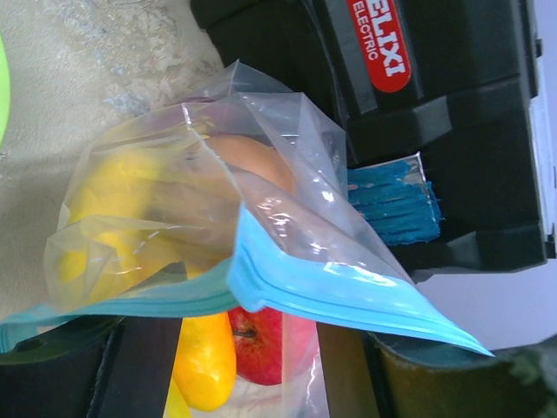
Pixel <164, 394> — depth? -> 5 inches.
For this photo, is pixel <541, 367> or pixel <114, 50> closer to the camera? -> Pixel <541, 367>.
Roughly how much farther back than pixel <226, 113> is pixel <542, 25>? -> 10 inches.
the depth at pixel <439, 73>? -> 9 inches.
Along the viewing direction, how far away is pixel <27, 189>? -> 8 inches.
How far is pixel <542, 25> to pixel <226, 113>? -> 17 inches.
